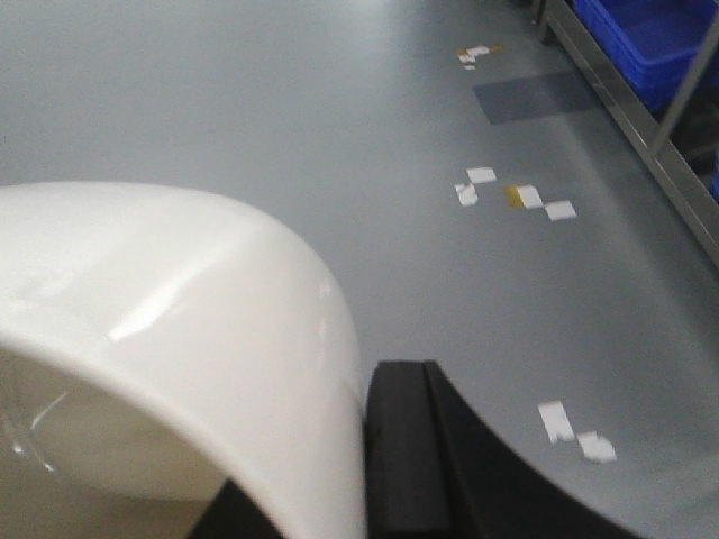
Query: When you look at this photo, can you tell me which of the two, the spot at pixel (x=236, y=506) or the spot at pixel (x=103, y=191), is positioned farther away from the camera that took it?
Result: The spot at pixel (x=103, y=191)
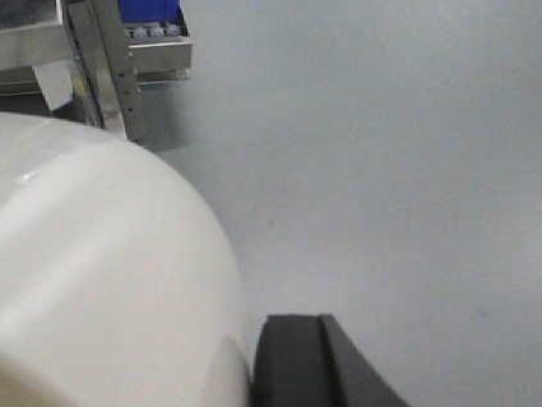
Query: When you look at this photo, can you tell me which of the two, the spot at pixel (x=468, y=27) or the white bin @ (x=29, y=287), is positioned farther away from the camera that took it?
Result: The spot at pixel (x=468, y=27)
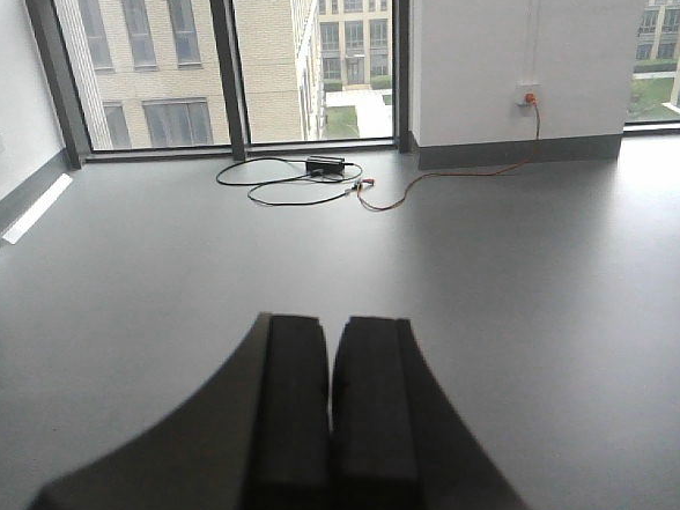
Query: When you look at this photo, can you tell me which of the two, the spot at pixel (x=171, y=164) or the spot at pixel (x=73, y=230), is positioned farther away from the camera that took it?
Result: The spot at pixel (x=171, y=164)
